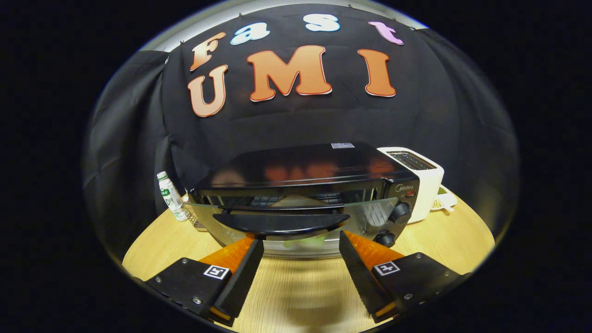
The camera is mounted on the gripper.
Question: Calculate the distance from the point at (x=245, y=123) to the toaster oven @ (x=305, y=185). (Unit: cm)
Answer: 54.8 cm

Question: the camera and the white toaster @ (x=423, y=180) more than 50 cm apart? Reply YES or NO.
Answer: NO

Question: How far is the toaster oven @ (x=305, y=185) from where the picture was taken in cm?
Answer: 15.6 cm

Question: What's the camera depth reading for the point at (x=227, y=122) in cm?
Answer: 58.7 cm

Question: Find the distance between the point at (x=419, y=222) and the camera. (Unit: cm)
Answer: 24.7 cm

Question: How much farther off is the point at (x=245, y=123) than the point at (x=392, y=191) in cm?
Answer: 43.4 cm

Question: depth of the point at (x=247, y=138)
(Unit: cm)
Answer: 60.8 cm

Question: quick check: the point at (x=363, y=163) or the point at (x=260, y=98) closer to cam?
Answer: The point at (x=363, y=163)

